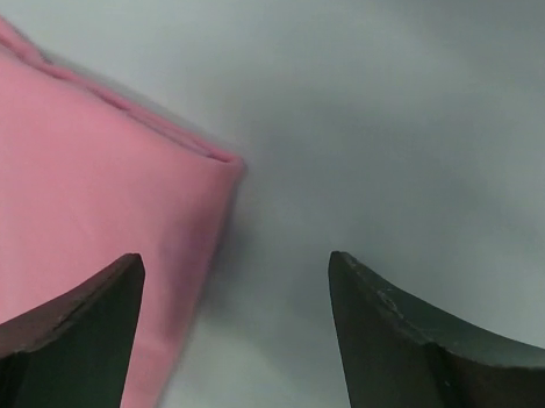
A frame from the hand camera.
depth to pixel x=148, y=384 (millimetres): 184
camera range to pixel x=537, y=11 (millimetres): 116
nearest pick (pixel x=178, y=352, pixel x=40, y=264): pixel x=178, y=352
distance camera to pixel x=222, y=209 (millimetres): 162
